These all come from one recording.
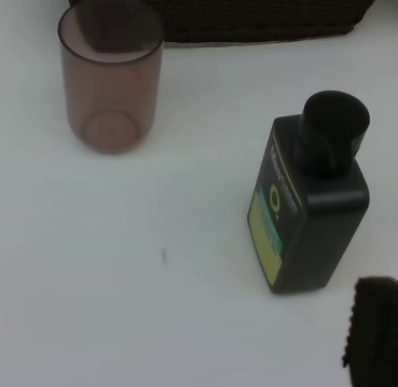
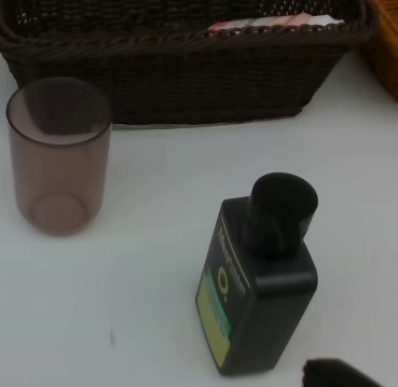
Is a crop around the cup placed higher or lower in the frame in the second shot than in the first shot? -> lower
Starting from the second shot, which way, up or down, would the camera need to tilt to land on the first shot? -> down
